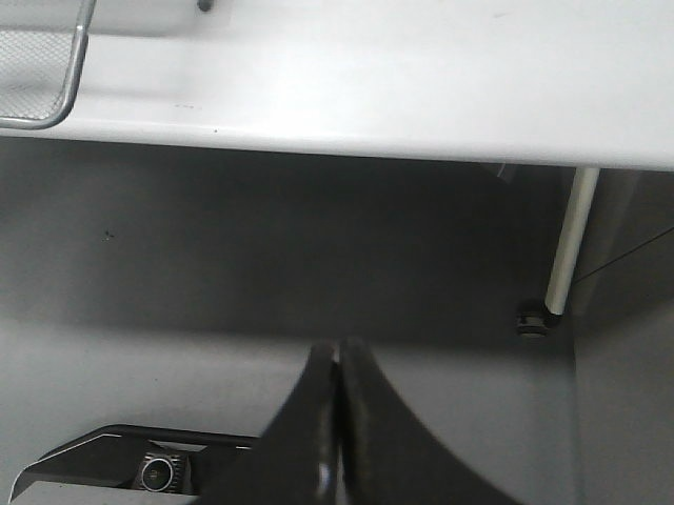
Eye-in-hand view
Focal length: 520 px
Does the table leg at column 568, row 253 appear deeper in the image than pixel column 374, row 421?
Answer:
yes
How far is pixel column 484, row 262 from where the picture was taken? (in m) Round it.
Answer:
1.16m
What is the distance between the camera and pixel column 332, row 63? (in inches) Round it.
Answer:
17in
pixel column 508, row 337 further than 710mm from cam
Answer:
yes
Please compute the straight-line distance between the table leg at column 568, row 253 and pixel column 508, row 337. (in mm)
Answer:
273mm
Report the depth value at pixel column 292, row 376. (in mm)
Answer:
1093mm
